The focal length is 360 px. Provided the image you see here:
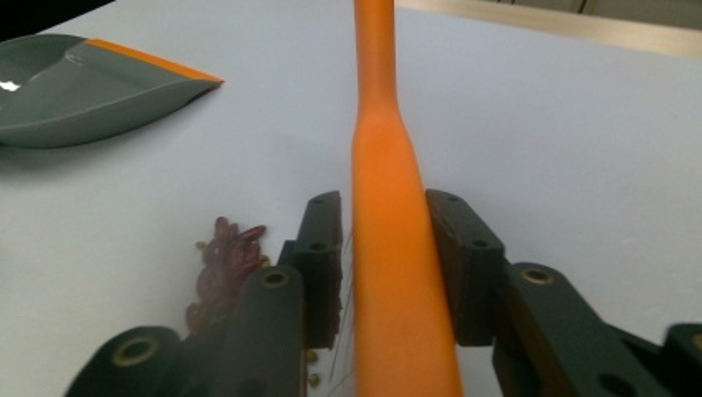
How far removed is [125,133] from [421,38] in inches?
9.69

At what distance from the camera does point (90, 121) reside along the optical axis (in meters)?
0.228

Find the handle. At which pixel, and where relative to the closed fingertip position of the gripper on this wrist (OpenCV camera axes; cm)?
(389, 273), offset (0.0, 1.0, -3.2)

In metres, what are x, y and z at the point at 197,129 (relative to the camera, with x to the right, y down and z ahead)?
(-0.105, -0.047, 0.248)

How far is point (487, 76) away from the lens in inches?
10.47

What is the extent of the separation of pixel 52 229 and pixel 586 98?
1.109ft

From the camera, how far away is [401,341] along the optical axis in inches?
2.83

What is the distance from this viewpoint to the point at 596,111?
23.1 cm

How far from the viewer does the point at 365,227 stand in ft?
0.275

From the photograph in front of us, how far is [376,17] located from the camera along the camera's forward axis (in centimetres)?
9.8

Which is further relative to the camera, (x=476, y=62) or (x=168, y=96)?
(x=476, y=62)

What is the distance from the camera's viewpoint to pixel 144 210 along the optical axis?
0.661ft

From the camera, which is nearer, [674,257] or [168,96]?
[674,257]

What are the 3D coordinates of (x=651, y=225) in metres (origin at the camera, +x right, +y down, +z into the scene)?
(0.145, 0.014, 0.172)

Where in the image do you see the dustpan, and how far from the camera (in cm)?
[75,88], 29.4 cm

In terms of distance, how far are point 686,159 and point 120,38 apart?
1.535 feet

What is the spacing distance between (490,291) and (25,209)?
25.8cm

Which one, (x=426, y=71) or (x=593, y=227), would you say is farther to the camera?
(x=426, y=71)

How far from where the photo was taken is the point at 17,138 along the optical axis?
0.218m
